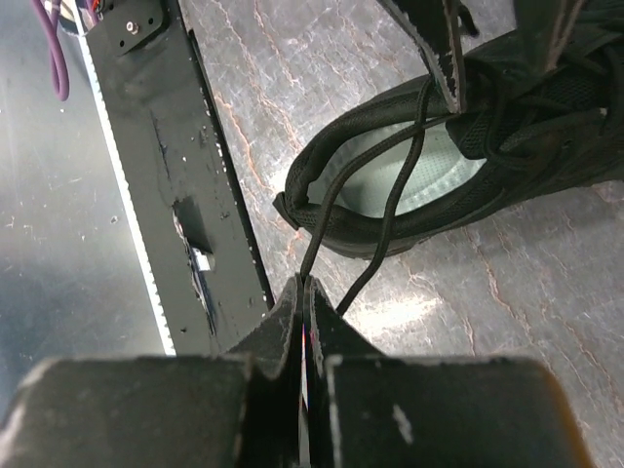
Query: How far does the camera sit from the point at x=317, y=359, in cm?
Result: 7.5 cm or so.
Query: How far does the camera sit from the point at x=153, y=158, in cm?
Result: 36.4 cm or so.
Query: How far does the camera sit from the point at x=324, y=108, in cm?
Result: 29.5 cm or so.
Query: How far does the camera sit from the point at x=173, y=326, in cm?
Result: 36.2 cm or so.
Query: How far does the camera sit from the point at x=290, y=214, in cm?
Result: 18.2 cm or so.
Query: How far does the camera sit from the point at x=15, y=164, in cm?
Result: 45.3 cm or so.
